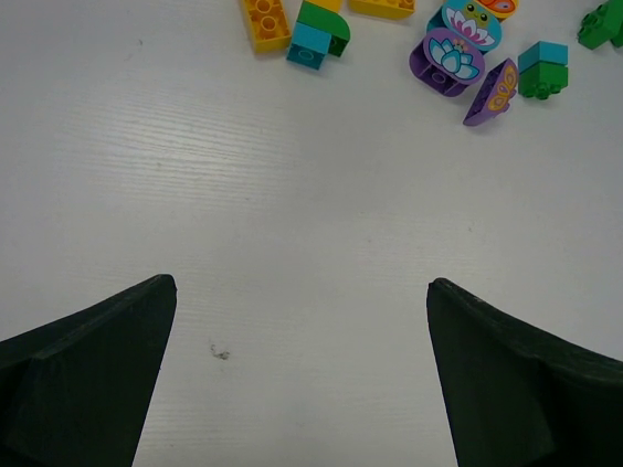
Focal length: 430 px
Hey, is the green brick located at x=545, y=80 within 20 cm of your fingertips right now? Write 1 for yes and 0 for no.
0
